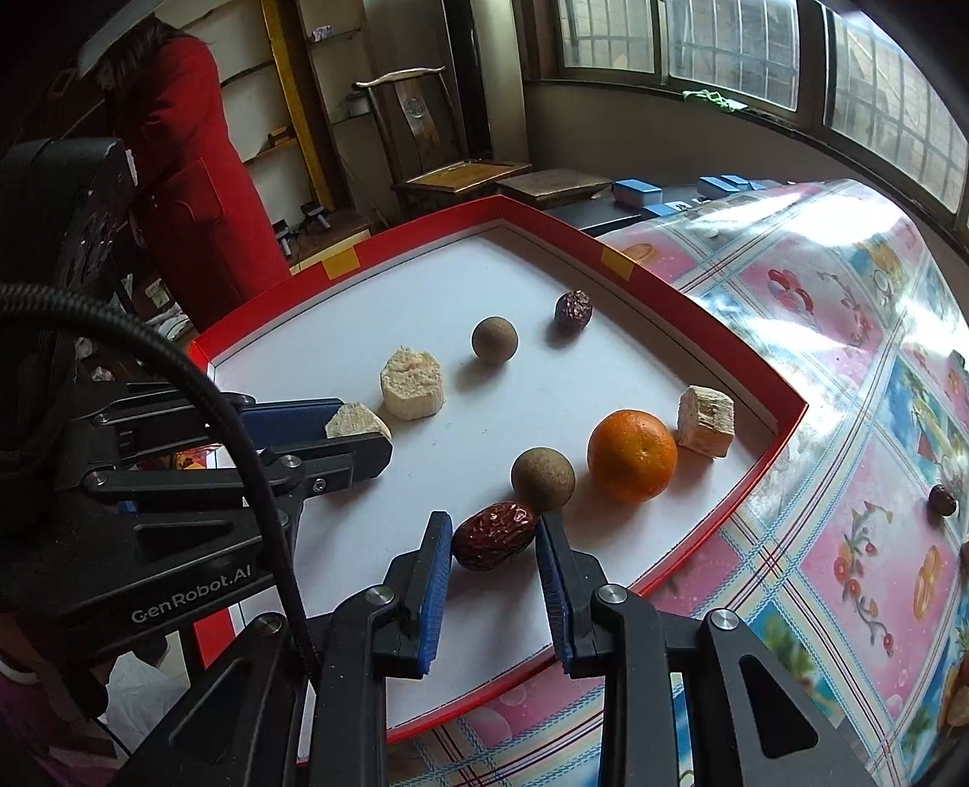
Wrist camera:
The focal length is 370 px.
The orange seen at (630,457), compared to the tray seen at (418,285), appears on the right side in the image.
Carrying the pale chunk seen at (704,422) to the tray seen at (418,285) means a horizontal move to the left in the frame.
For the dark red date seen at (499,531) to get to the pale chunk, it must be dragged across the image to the right.
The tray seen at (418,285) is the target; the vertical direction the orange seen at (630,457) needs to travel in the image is up.
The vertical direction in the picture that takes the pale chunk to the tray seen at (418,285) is up.
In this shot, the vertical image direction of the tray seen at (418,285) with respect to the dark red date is up.
